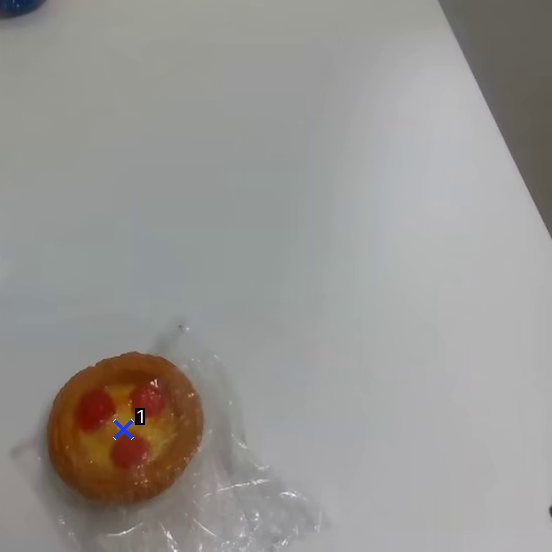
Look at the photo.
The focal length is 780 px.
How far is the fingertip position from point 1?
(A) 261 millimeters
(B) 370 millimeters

(A)

